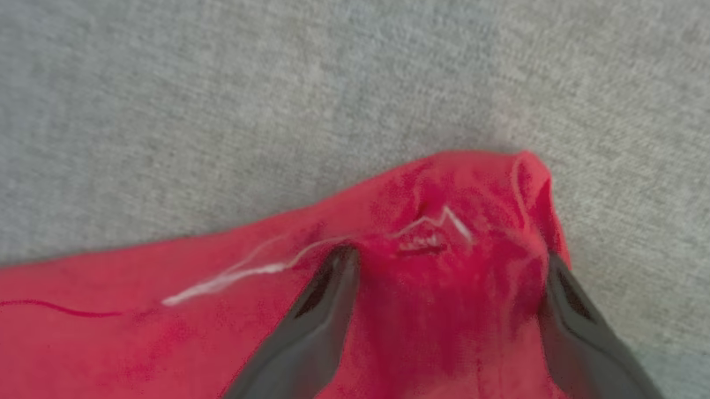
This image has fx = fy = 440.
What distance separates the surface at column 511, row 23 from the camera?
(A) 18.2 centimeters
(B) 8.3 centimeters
(B) 8.3 centimeters
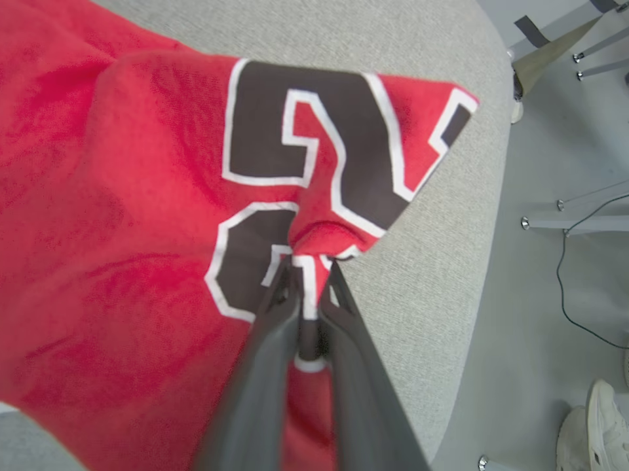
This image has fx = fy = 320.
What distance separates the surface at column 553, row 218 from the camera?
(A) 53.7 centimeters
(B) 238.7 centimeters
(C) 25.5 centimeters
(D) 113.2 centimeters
(D) 113.2 centimeters
